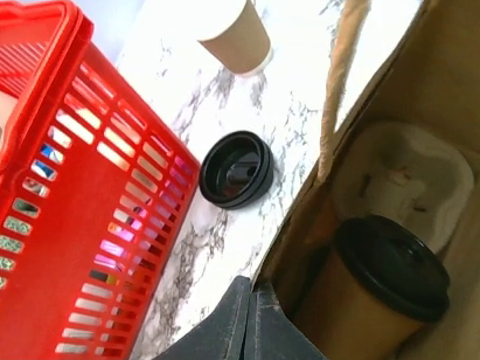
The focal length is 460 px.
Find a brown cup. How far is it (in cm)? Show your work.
Pixel: (240, 47)
Edges: (222, 62), (262, 25)
Size in pixels = √((262 − 222)² + (62 − 25)²) = 54 px
Physical size ≈ 6.5 cm
Depth = focal length × physical size / size in pixels = 460 × 6.5 / 54 = 55.4 cm
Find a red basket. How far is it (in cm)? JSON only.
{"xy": [68, 298], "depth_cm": 42.1}
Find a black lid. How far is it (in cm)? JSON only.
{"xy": [237, 166], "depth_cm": 52.5}
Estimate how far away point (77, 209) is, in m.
0.409
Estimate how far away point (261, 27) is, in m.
0.550
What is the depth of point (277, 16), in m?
0.604
